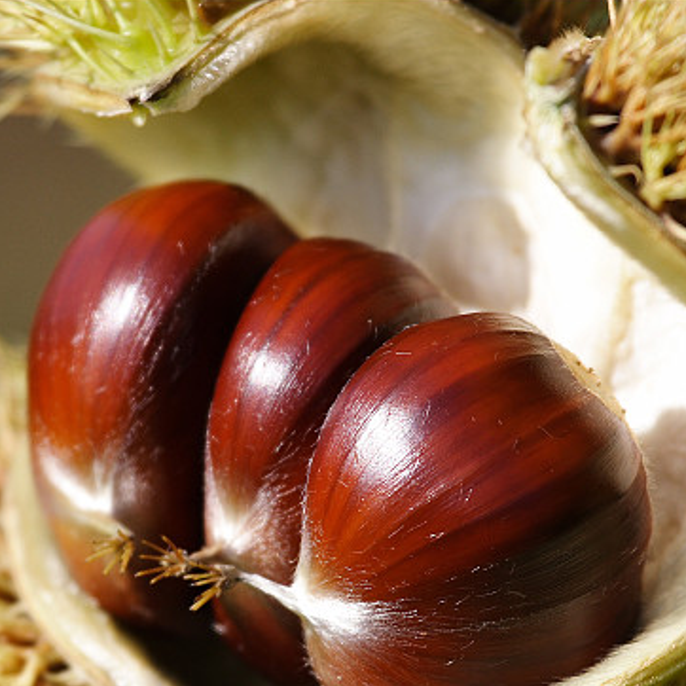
distance from camera to the glossy brown chestnut at (x=139, y=374)? Answer in a sentence. -> From the lens, the glossy brown chestnut at (x=139, y=374) is about 108 mm away.
From the image, estimate how long the glossy brown chestnut at (x=139, y=374) really is. Answer in a sentence. -> At full length, the glossy brown chestnut at (x=139, y=374) measures close to 29 mm.
